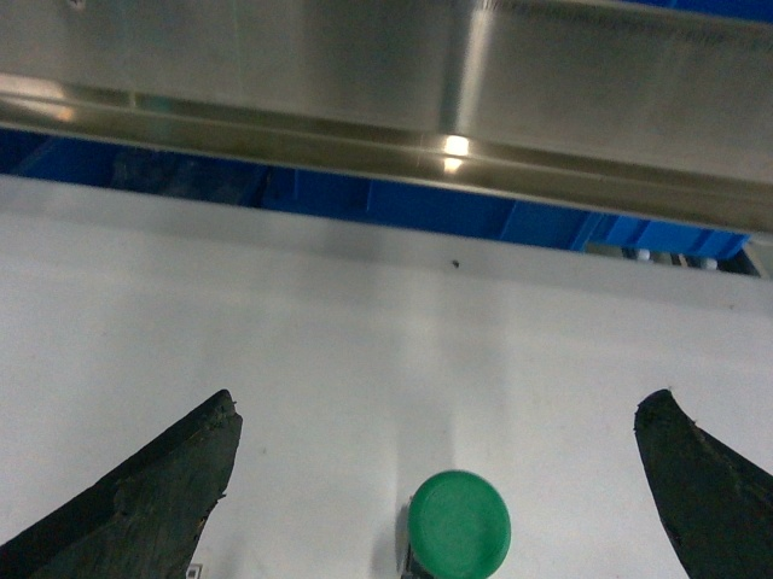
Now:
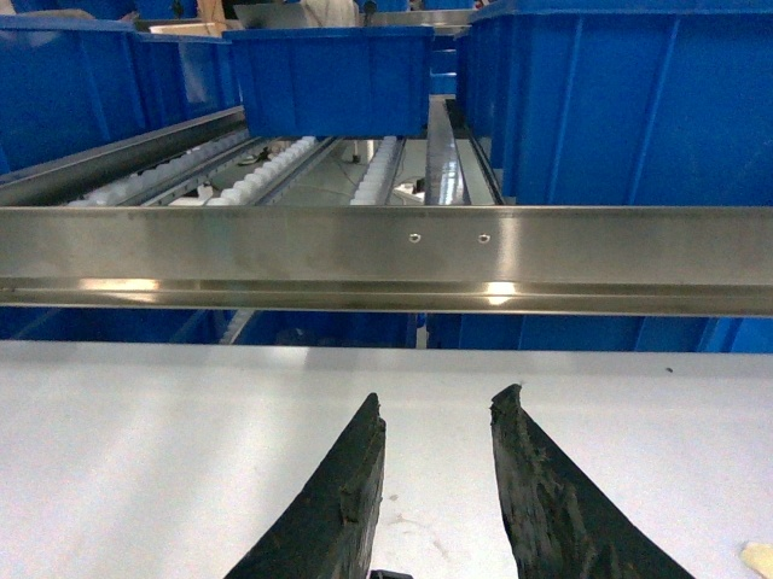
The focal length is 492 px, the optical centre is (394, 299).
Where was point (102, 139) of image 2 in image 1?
out of view
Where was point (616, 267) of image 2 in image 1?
[330, 85]
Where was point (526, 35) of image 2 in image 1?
out of view
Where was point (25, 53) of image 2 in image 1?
out of view
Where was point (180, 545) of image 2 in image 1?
out of view
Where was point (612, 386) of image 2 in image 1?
[366, 280]
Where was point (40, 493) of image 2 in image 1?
out of view
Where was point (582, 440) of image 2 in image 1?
[275, 357]
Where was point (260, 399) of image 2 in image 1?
out of view
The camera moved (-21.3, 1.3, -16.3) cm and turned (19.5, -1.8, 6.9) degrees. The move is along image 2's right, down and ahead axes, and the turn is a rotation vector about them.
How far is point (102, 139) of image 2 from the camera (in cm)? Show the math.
Same point in image 1: out of view, so can't triangulate
Depth ≈ 70.0 cm
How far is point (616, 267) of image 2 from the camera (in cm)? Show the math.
Same point in image 1: (330, 85)
Lens distortion: small
Corrected for the turn = (330, 85) rotated by (-19.5, 1.8, -6.9) degrees = (337, 272)
Parallax in x = 337 - 616 = -279 px
Pixels from centre = 337 - 394 = -57 px
Depth = (focal length × move right - pixels from centre × move ahead) / parallax = (492 × (-21.3) - (-57) × (-16.3)) / (-279) = (-10479.6 - 929.1) / (-279) = -11408.7 / (-279) = 40.9 cm
